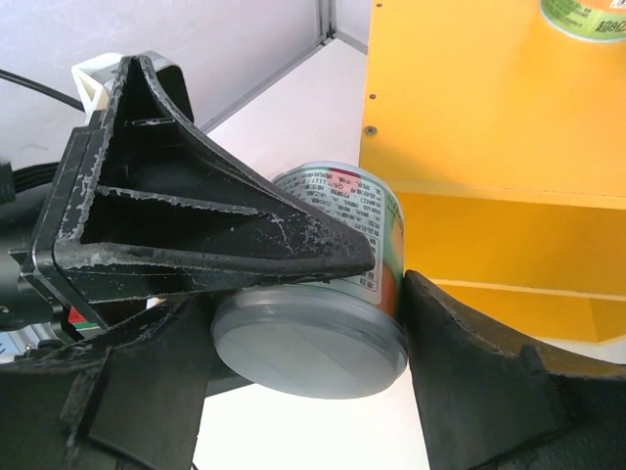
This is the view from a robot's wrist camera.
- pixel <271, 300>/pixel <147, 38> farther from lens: pixel <147, 38>
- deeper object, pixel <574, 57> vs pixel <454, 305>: pixel <574, 57>
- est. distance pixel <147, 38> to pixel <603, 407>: 69.2 cm
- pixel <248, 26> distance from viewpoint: 70.6 cm
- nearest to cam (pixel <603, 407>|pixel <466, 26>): pixel <603, 407>
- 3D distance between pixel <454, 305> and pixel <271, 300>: 5.2 cm
